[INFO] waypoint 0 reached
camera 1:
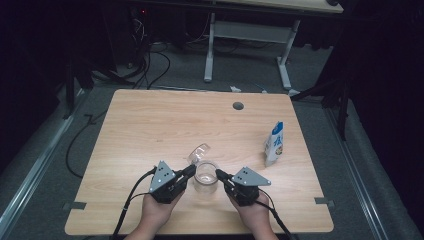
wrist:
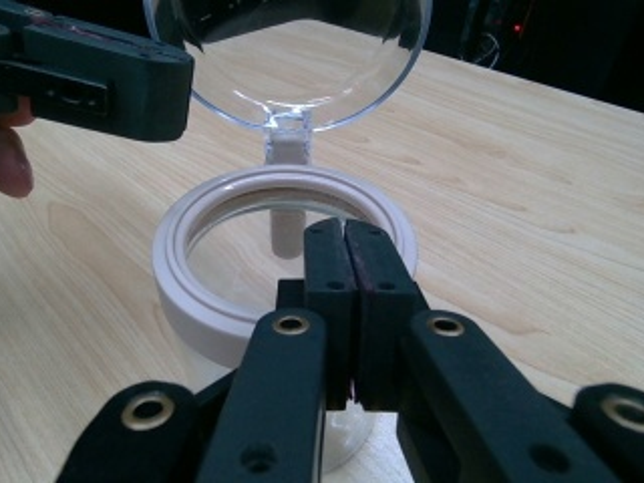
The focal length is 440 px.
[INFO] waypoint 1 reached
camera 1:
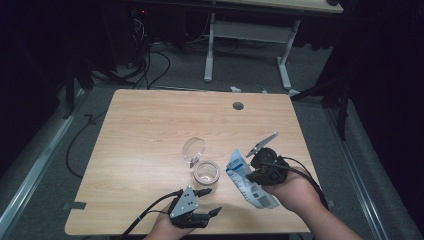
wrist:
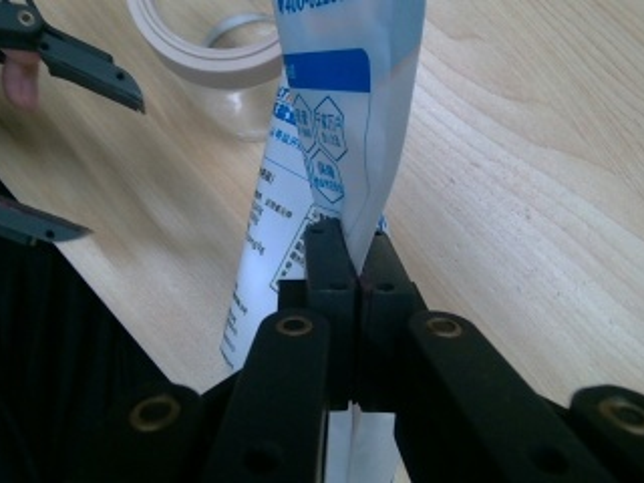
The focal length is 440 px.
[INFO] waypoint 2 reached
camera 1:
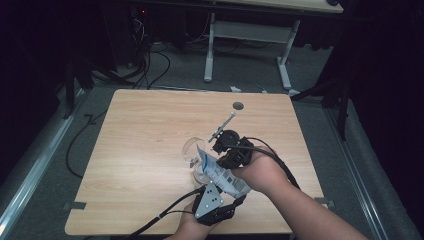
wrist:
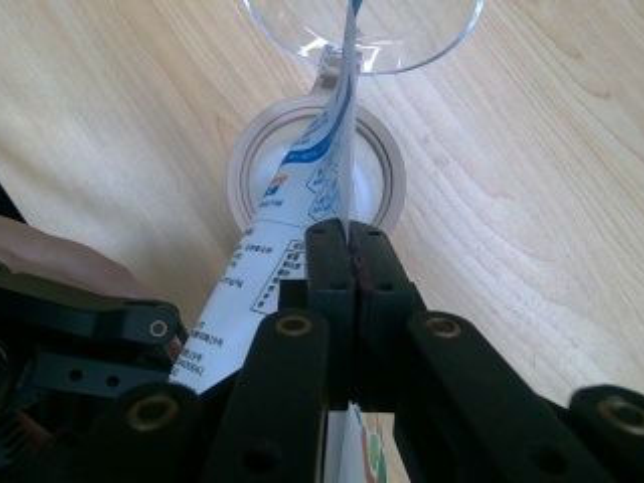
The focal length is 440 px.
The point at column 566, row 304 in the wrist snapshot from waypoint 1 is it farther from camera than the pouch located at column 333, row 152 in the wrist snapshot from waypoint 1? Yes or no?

Yes.

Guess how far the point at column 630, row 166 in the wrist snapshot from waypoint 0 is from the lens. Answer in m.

I'd say 0.353 meters.

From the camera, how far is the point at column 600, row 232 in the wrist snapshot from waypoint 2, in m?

Approximately 0.294 meters.

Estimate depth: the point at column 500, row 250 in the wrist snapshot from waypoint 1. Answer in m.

0.252 meters.

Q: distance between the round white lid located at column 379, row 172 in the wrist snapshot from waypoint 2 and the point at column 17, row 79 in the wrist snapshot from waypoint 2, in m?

Looks like 0.251 meters.

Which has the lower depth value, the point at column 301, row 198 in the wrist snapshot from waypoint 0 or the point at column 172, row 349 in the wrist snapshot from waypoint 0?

Should be the point at column 301, row 198 in the wrist snapshot from waypoint 0.

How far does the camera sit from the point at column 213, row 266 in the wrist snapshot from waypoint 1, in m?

It's roughly 0.250 meters from the lens.

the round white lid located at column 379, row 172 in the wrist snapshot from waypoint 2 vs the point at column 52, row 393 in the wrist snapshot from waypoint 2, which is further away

Farther: the round white lid located at column 379, row 172 in the wrist snapshot from waypoint 2

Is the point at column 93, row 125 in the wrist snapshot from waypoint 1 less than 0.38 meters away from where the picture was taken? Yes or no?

Yes.

